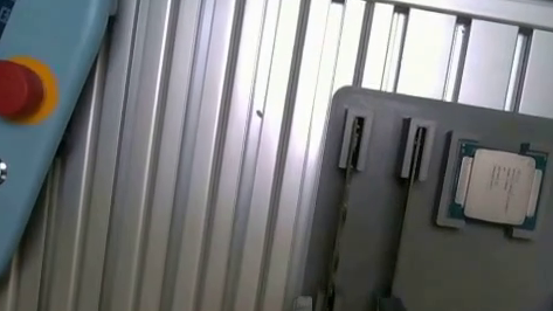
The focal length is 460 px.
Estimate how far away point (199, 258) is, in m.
0.298
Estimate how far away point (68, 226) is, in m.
0.296
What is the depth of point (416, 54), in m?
0.288
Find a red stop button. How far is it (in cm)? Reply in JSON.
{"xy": [9, 89], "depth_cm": 23.4}
